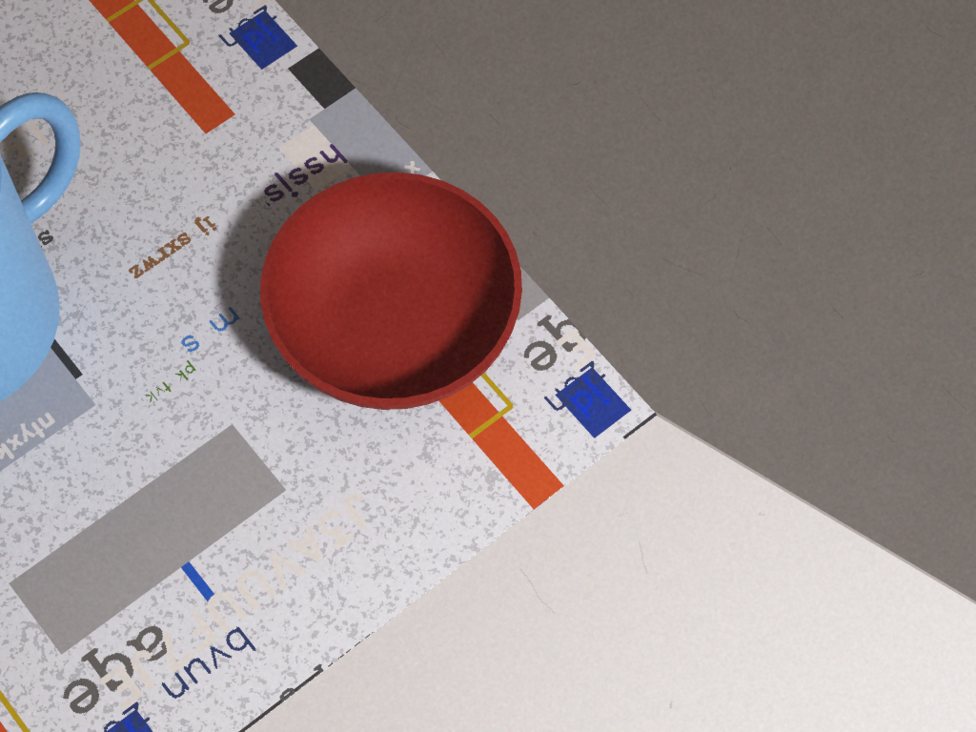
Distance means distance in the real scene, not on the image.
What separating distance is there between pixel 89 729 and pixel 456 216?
0.246m

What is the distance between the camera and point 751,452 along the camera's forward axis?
1.751 meters

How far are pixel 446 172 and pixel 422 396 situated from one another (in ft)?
3.843

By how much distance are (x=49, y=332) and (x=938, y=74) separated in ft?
4.457

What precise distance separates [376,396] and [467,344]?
4.4cm

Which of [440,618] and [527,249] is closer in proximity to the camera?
[440,618]

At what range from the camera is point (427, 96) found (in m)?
1.911

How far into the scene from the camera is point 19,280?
710 millimetres

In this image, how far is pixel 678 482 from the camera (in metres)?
0.740

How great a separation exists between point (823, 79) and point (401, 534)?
1.298m

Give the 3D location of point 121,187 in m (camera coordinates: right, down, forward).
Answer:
(-0.153, -0.075, 0.794)

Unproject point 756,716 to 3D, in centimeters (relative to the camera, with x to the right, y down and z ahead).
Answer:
(9.9, 13.0, 70.2)

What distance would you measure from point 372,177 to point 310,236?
0.113 feet

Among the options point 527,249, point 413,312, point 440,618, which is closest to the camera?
point 440,618

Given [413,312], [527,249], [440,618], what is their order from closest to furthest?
[440,618]
[413,312]
[527,249]

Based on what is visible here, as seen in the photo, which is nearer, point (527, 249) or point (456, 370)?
point (456, 370)

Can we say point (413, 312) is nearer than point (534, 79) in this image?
Yes

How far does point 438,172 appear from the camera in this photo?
73.76 inches

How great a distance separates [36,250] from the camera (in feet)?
2.400

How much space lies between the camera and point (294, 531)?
0.730 metres

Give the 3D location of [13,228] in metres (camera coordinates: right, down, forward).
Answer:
(-0.173, -0.050, 0.693)

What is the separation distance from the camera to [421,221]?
77.3 centimetres

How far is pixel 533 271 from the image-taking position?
1828 millimetres
